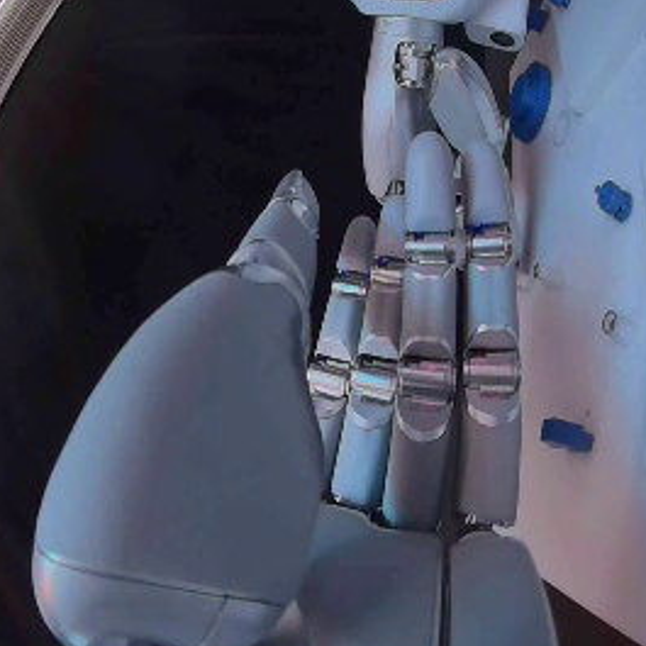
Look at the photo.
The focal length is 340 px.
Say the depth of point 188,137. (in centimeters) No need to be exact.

Somewhere near 63 cm.

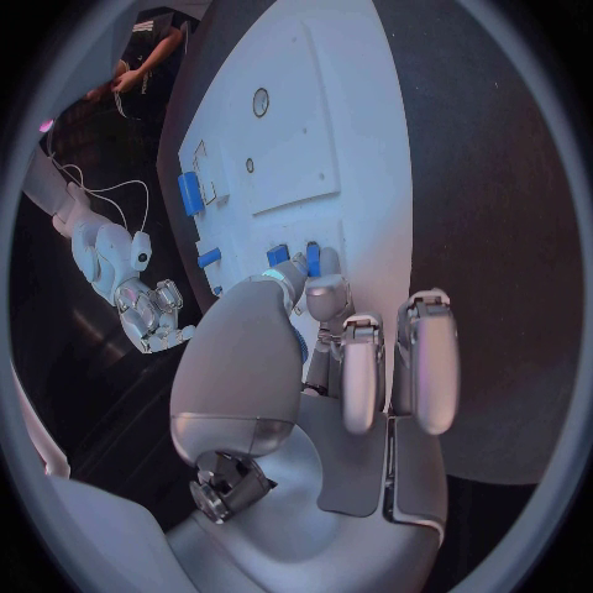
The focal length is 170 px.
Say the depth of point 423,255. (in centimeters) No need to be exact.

Somewhere near 10 cm.

